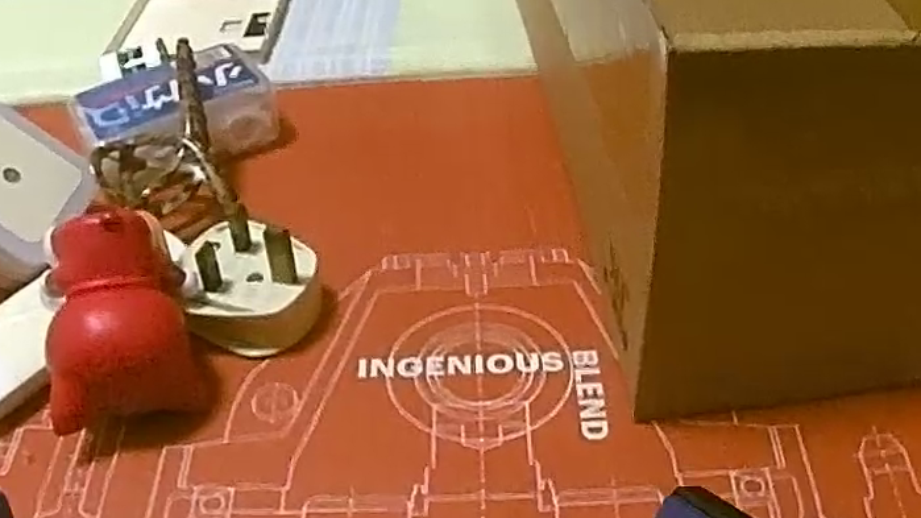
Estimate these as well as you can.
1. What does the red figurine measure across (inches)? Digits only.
1.7
